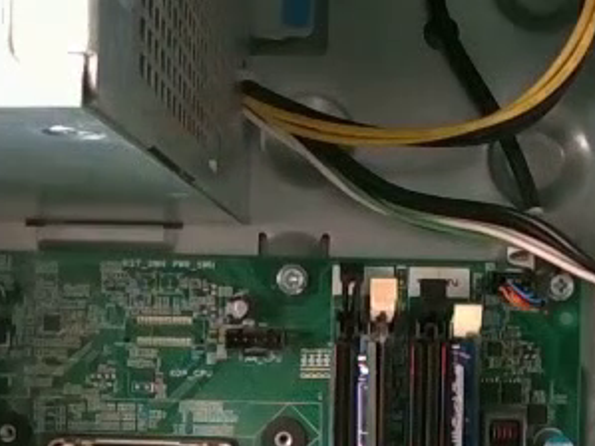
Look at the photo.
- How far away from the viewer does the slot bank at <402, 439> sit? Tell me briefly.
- That's 7.4 inches.
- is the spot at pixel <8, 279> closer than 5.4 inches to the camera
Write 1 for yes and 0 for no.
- 0
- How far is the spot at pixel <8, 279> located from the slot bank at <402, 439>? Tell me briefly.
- roughly 4.5 inches
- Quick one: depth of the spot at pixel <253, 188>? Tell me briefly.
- Close to 8.8 inches.
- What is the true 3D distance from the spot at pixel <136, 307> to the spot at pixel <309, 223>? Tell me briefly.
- The distance is about 2.1 inches.
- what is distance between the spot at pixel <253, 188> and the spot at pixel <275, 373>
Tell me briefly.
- Somewhere around 2.1 inches.
